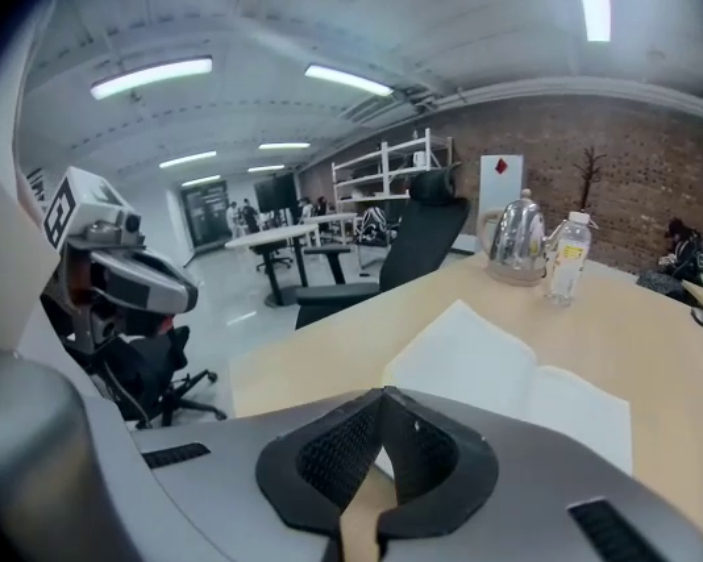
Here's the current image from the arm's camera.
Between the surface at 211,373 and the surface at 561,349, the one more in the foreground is the surface at 561,349.
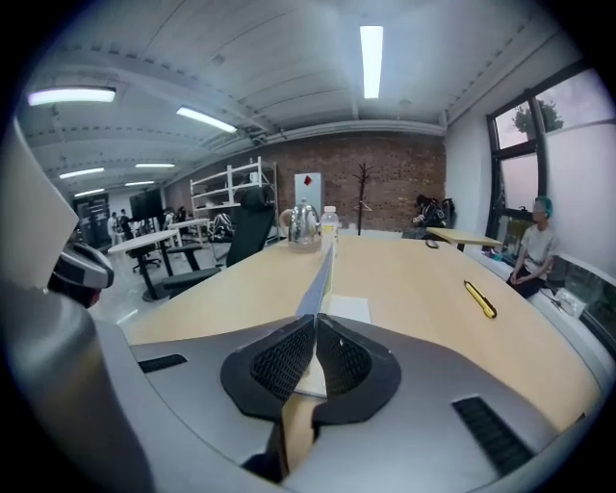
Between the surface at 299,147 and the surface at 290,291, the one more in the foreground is the surface at 290,291.
